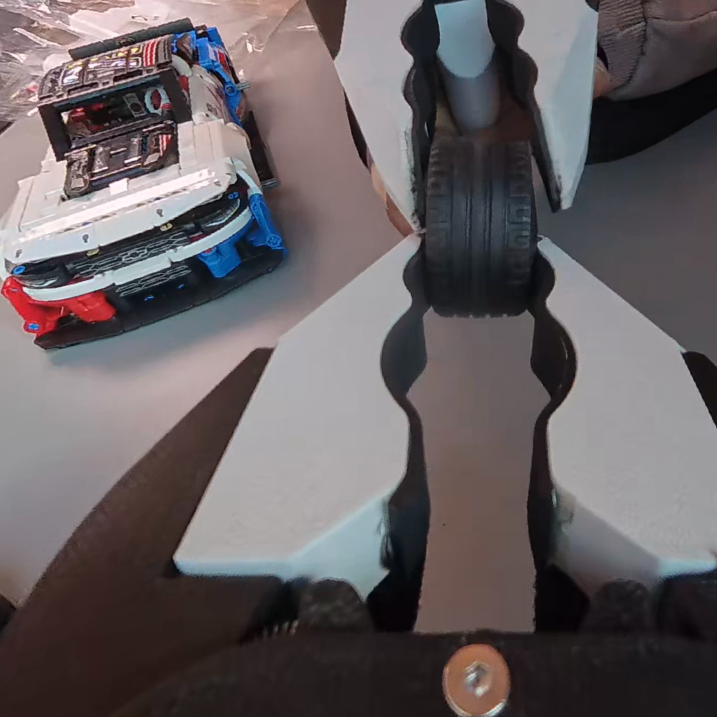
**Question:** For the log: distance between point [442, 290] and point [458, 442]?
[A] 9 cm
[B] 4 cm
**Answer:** [A]

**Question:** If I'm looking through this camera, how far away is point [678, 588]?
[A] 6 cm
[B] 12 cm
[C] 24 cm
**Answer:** [A]

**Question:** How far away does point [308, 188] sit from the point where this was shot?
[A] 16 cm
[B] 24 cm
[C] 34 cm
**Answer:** [C]

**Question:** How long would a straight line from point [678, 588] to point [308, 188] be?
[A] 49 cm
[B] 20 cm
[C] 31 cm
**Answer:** [C]

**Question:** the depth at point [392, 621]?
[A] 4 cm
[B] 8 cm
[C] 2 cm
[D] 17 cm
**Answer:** [D]

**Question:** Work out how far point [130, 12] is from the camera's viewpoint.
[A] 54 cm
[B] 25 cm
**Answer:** [A]

